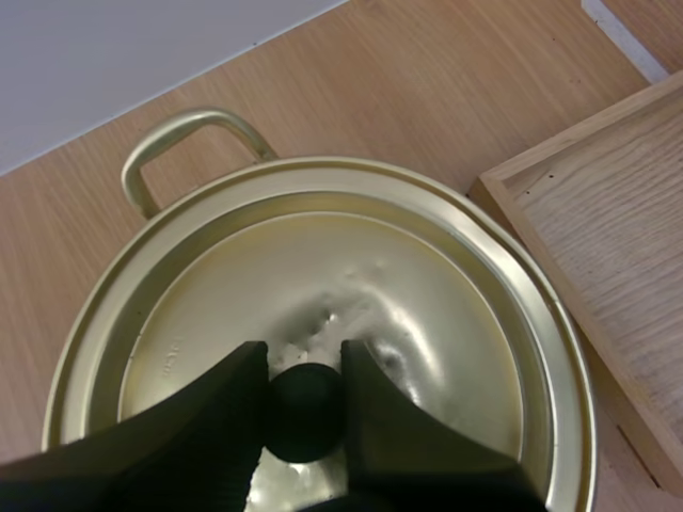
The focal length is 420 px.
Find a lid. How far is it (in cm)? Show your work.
Pixel: (302, 255)
Edge pixels: (103, 275), (573, 333)
Size in the image = √((573 − 103)² + (333 − 275)²) = 474 px
Real size ≈ 15.8 cm
Distance = focal length × real size ÷ size in the image = 420 × 15.8 ÷ 474 = 14.0 cm
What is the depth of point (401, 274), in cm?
14.1
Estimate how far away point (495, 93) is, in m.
0.238
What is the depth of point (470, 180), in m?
0.226
